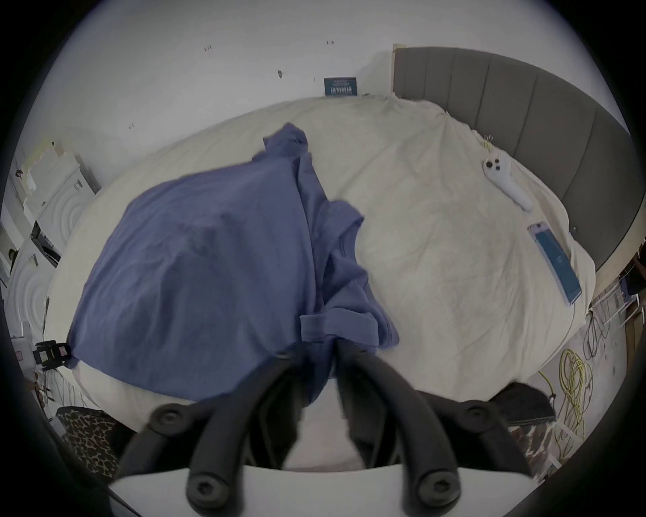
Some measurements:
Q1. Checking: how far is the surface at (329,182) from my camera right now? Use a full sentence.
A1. Relative to the camera, the surface at (329,182) sits at a depth of 26.9 centimeters.

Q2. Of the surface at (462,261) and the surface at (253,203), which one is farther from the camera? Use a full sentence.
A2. Between the surface at (253,203) and the surface at (462,261), the more distant from the lens is the surface at (253,203).

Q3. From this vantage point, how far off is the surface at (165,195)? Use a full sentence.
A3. From where the picture was taken, the surface at (165,195) is about 30.4 centimeters away.

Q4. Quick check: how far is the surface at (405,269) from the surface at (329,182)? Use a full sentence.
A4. The estimated distance from the surface at (329,182) to the surface at (405,269) is 16.8 centimeters.

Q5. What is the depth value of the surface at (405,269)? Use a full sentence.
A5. From where the picture was taken, the surface at (405,269) is about 18.4 centimeters away.

